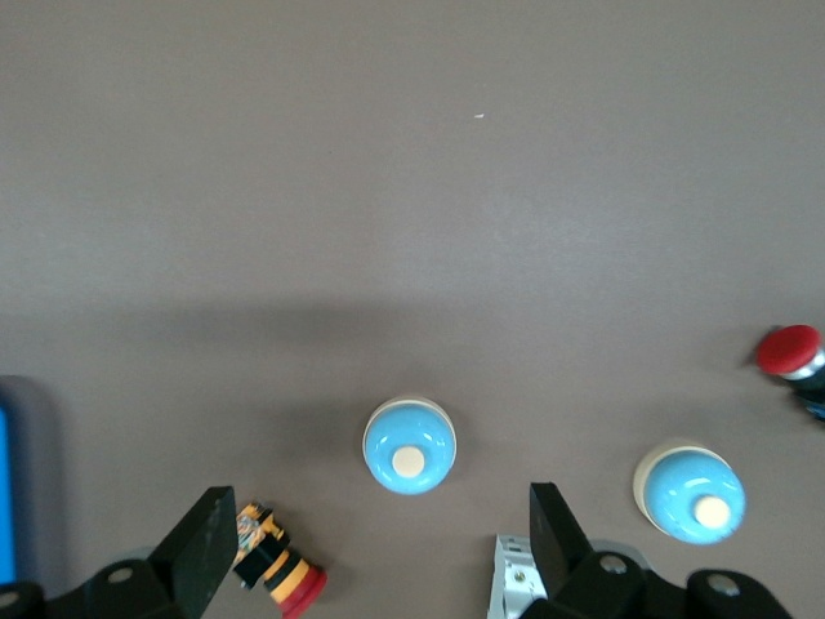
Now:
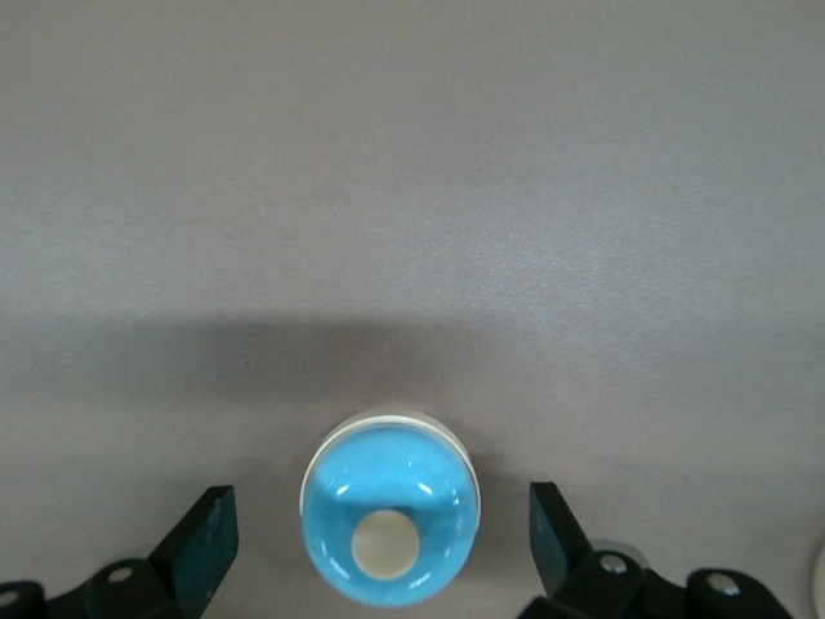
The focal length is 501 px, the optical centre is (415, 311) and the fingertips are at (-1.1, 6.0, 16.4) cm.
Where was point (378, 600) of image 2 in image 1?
[404, 489]
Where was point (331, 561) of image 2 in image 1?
[381, 472]
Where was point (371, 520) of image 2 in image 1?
[400, 450]
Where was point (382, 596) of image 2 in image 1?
[406, 487]
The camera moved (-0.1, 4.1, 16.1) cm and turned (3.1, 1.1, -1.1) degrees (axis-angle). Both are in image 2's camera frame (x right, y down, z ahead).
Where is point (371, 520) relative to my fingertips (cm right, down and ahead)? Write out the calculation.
Same point in image 1: (400, 450)
Lens distortion: small
Corrected for the turn = (400, 450) rotated by (-3.1, -1.1, 1.1) degrees = (387, 479)
Parallax in y = 479 - 520 = -41 px
Pixels from centre = 479 - 311 = 168 px
Depth = (focal length * move down - pixels from centre * move ahead) / parallax = (501 * 4.1 - 168 * 16.1) / (-41) = (2054.1 - 2704.8) / (-41) = -650.7 / (-41) = 15.9 cm
Right of the camera = (x - centre x) * depth / focal length = (371 - 415) * 15.9 / 501 = -1.4 cm
Down from the camera = (y - centre y) * depth / focal length = (520 - 311) * 15.9 / 501 = 6.6 cm
From the fingertips = (right, down, depth) - fingertips = (-1.4, 6.6, 15.9) - (-1.1, 6.0, 16.4) = (-0.3, 0.6, -0.5) cm
Would the fingertips close on that exact spot? yes
